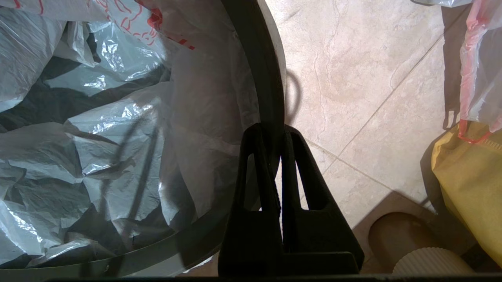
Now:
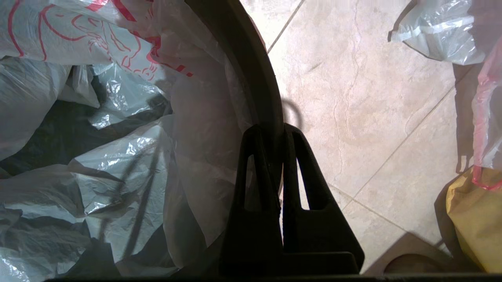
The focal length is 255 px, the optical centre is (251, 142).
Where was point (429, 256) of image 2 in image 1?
[414, 214]
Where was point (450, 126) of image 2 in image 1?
[437, 79]
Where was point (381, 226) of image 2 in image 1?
[366, 185]
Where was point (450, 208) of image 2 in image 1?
[435, 165]
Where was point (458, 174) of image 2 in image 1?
[445, 130]
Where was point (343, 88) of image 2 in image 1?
[324, 39]
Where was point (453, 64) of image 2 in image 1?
[442, 8]
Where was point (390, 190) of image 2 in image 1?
[375, 148]
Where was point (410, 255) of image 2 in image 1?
[395, 214]
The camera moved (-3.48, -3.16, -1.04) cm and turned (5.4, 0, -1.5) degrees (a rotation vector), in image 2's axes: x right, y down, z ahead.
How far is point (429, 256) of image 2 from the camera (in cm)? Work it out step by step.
Match in image 1: (414, 214)
Lens distortion: small
Corrected for the turn = (414, 214) rotated by (-5.4, 0, 1.5) degrees = (417, 245)
Disparity in x = 417 − 429 = -12 px
Pixels from centre = 417 − 251 = 166 px
Depth = (focal length × move right − pixels from centre × move ahead) ÷ disparity = (255 × (-3.48) − 166 × (-1.04)) ÷ (-12) = (-887.4 − (-172.64)) ÷ (-12) = -714.76 ÷ (-12) = 59.6 cm
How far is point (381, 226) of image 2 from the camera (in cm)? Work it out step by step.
Match in image 1: (366, 185)
Lens distortion: small
Corrected for the turn = (366, 185) rotated by (-5.4, 0, 1.5) degrees = (367, 213)
Disparity in x = 367 − 381 = -14 px
Pixels from centre = 367 − 251 = 116 px
Depth = (focal length × move right − pixels from centre × move ahead) ÷ disparity = (255 × (-3.48) − 116 × (-1.04)) ÷ (-14) = (-887.4 − (-120.64)) ÷ (-14) = -766.76 ÷ (-14) = 54.8 cm
